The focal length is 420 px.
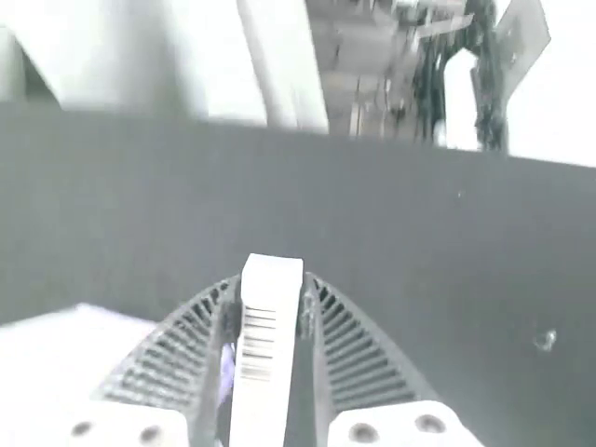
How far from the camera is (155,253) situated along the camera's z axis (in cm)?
37.8

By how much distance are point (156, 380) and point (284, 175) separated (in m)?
0.33

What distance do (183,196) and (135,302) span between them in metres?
0.11

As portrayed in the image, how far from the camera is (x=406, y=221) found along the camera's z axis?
380 millimetres

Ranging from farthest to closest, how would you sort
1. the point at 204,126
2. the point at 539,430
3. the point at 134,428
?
the point at 204,126, the point at 539,430, the point at 134,428

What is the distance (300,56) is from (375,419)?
59.4 cm

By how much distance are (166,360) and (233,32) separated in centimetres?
53.9

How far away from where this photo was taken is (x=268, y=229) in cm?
38.2

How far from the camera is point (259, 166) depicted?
1.349ft

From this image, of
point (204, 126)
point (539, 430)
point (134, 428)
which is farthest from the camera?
point (204, 126)

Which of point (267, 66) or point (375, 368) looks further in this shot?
point (267, 66)

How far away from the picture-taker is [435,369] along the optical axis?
325 millimetres

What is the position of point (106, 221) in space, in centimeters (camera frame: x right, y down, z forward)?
(-18.7, -0.2, 39.5)

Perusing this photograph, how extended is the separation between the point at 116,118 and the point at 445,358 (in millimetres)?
393

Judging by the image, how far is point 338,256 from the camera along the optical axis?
1.206 ft

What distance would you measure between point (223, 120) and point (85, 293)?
0.21 m

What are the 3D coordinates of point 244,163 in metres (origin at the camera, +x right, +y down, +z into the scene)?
(-0.061, -0.060, 0.414)

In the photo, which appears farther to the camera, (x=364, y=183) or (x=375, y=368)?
(x=364, y=183)

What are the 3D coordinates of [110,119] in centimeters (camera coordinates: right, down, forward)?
(-20.6, -11.0, 44.4)

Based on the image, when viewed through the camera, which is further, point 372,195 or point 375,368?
point 372,195

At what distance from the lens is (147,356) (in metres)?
0.09

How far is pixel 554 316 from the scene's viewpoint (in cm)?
34.1

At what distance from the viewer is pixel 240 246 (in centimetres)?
37.6
